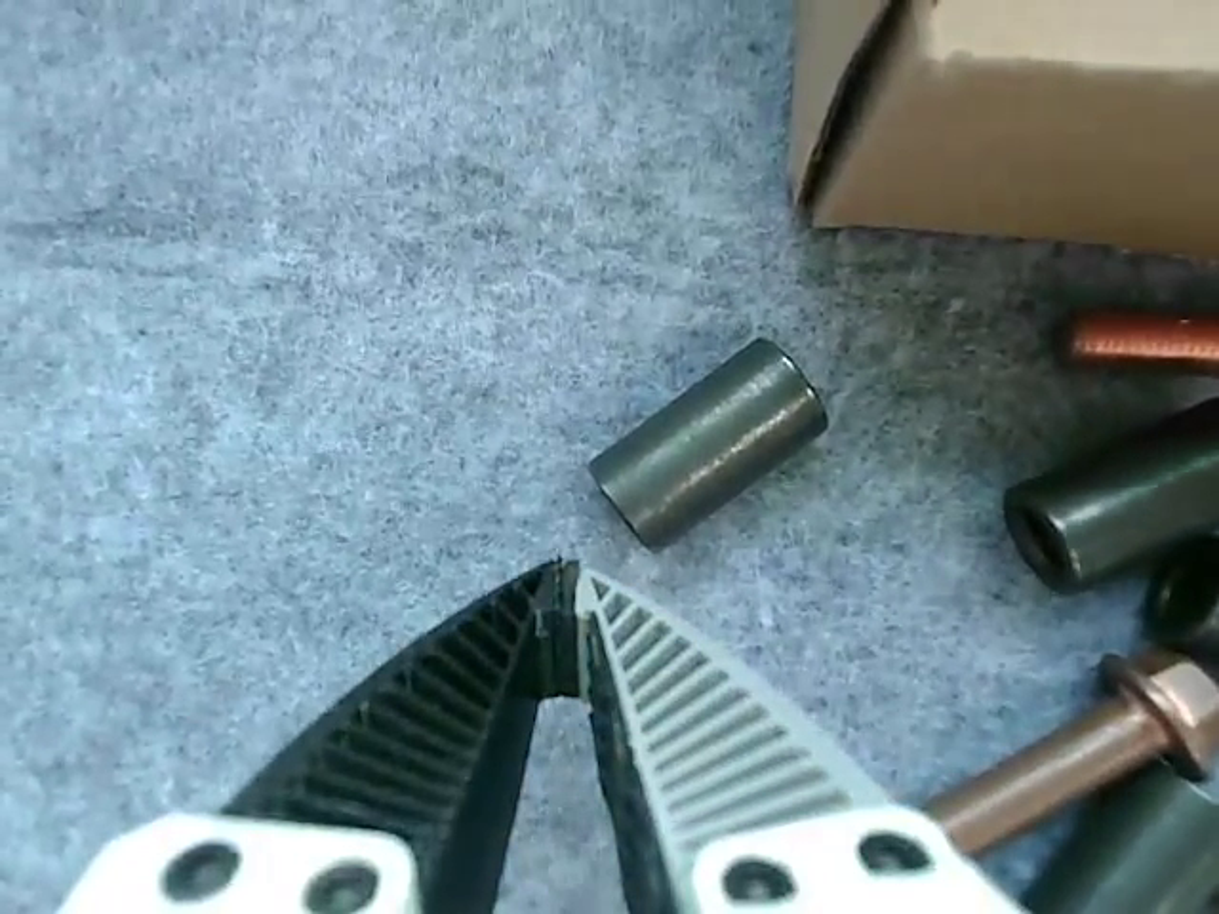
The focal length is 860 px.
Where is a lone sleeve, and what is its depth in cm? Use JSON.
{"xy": [711, 444], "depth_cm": 12.4}
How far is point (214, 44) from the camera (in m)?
0.148
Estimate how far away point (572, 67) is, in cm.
14.3
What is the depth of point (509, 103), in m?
0.144
